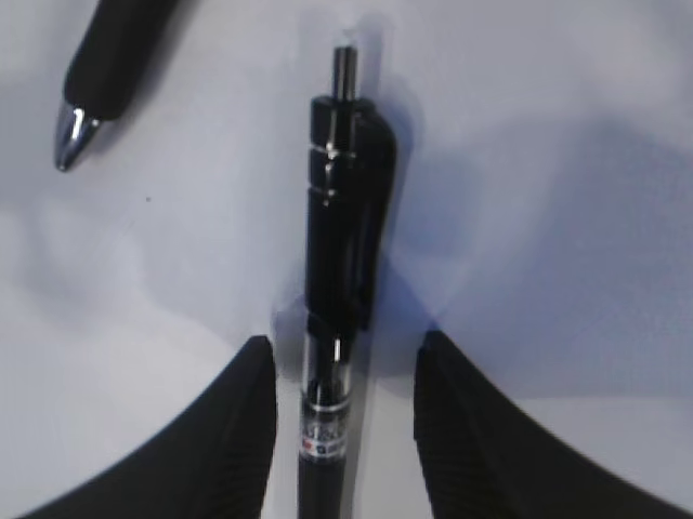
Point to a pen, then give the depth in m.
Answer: 338,324, 0.11 m
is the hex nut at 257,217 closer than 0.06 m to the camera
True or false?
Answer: I can't find the hex nut in this picture.
